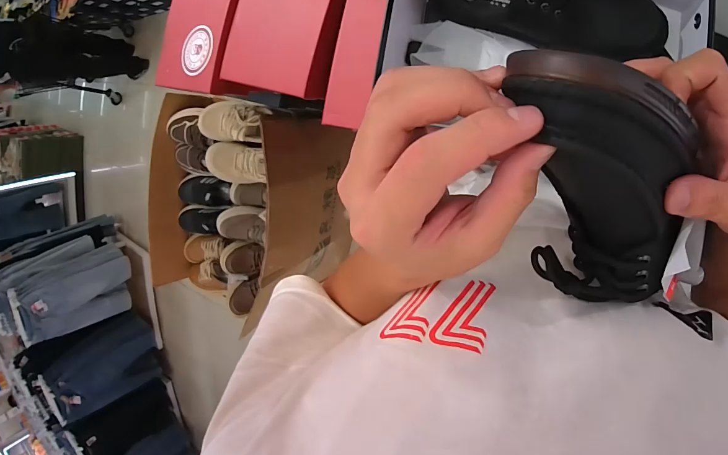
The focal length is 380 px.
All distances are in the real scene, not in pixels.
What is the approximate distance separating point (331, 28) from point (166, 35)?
430 mm

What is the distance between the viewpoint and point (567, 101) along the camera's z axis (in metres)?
0.114

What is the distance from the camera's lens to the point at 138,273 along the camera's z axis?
2.624 meters

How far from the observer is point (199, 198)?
3.758 feet

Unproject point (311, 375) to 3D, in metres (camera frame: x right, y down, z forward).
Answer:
(-0.039, 0.099, 0.243)

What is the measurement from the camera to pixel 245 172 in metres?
1.004

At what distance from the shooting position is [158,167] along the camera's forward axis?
108.5 centimetres

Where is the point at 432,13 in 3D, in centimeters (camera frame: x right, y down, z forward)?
(7.2, -25.5, 39.7)

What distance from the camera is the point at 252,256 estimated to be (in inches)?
44.25

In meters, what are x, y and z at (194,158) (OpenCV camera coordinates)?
(-0.526, -0.197, 1.074)

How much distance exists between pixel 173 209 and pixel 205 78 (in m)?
0.695

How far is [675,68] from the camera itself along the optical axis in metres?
0.126

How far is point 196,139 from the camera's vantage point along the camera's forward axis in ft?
3.430

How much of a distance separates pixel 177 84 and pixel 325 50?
361 mm

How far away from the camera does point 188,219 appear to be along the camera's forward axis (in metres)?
1.260
